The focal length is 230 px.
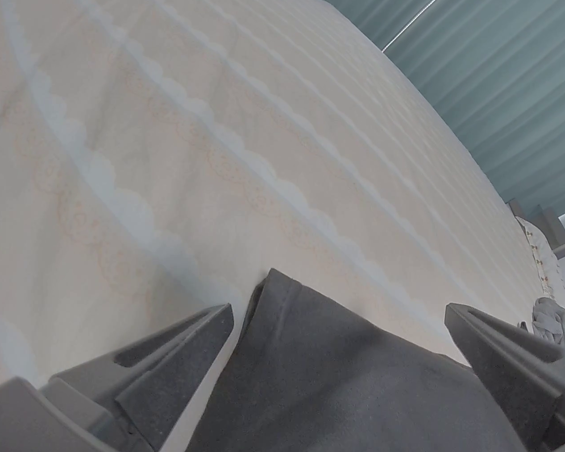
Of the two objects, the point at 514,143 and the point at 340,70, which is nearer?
the point at 340,70

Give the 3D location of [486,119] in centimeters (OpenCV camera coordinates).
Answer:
(112.1, -58.6, 88.3)

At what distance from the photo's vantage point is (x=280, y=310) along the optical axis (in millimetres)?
114

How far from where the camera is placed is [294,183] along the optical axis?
167 mm

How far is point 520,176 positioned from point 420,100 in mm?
1074

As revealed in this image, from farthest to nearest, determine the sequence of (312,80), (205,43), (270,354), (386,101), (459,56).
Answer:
(459,56)
(386,101)
(312,80)
(205,43)
(270,354)

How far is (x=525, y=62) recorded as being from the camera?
1.867ft

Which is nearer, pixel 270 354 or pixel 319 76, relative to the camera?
pixel 270 354

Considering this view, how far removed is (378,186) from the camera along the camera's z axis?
0.732ft

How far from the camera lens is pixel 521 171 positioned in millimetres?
939

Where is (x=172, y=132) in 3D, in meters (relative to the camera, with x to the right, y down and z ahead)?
(-0.070, -0.055, 0.134)

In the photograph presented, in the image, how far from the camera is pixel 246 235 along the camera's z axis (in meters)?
0.132

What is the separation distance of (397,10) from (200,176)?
137.5 cm

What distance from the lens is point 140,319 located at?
0.300ft

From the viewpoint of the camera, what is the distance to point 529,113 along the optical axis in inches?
27.97

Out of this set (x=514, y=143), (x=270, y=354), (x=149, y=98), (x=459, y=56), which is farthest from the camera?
(x=514, y=143)

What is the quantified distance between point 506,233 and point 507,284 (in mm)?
371

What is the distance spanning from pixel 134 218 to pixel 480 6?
1.503 meters

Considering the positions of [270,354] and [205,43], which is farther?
[205,43]

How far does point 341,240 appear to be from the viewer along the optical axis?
165 millimetres

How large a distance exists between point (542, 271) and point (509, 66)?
42.48 inches

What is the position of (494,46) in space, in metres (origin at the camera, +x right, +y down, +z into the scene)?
(1.020, -0.896, 0.624)

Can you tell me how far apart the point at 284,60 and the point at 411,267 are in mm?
279
